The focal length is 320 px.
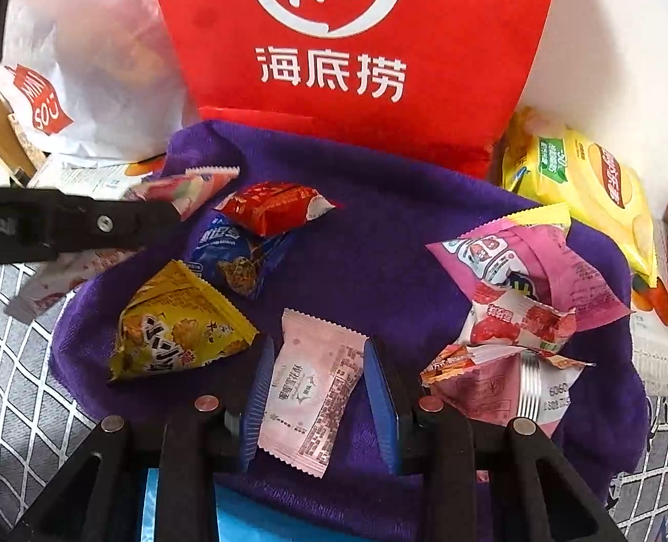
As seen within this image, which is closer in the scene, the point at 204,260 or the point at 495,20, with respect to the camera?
the point at 495,20

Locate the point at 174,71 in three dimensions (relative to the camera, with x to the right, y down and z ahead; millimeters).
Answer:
(-133, -169, 204)

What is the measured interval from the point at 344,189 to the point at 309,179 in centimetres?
2.7

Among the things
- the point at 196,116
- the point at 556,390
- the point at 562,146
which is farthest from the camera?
the point at 196,116

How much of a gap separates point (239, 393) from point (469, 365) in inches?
3.08

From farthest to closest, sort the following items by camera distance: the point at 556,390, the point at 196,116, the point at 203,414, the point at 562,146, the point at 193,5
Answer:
1. the point at 196,116
2. the point at 562,146
3. the point at 193,5
4. the point at 556,390
5. the point at 203,414

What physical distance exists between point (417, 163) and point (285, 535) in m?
0.212

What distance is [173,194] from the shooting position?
0.126 meters

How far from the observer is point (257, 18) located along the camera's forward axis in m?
0.138

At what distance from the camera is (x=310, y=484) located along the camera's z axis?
0.123m

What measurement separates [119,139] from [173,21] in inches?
4.99

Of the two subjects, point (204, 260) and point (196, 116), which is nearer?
point (204, 260)

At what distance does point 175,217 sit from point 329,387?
0.105m

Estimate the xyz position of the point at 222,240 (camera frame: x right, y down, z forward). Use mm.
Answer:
(-69, -18, 187)

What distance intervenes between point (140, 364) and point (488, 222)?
213mm

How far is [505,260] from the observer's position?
0.139 metres

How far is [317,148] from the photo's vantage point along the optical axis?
208 mm

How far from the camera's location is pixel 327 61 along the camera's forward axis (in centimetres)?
15.6

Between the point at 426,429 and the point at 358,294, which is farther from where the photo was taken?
the point at 358,294

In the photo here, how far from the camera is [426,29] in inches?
4.72

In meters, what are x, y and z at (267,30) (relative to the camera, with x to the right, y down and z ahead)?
(-0.037, -0.142, 0.145)

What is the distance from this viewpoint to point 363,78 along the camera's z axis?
0.159 m

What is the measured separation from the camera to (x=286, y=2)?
0.414 ft
